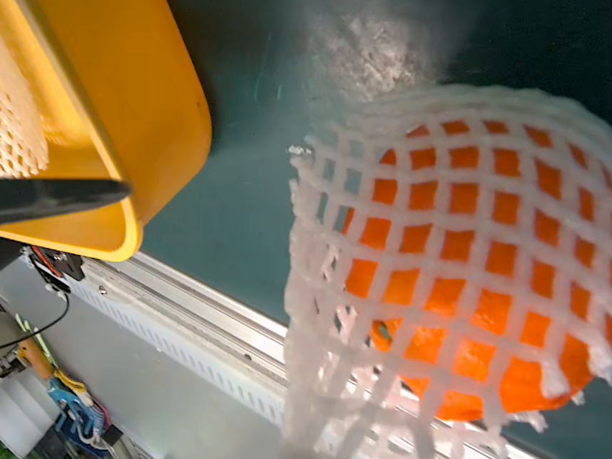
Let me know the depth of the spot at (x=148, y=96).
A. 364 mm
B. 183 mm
B
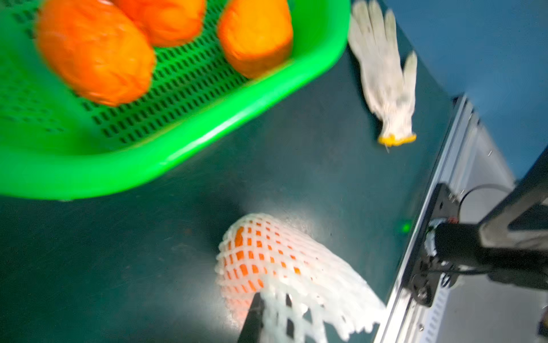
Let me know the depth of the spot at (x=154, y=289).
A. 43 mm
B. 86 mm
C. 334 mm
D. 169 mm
D
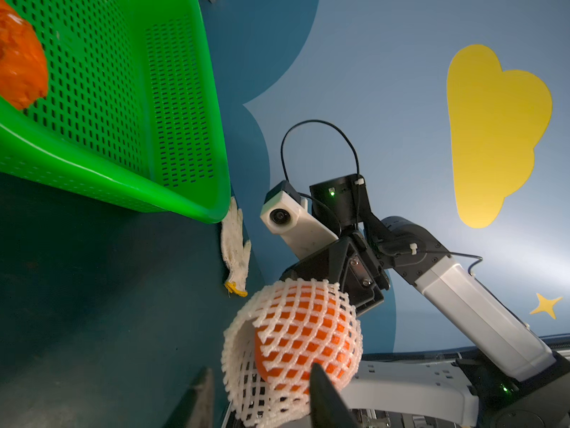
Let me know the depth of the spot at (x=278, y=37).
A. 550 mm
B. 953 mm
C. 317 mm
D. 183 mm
A
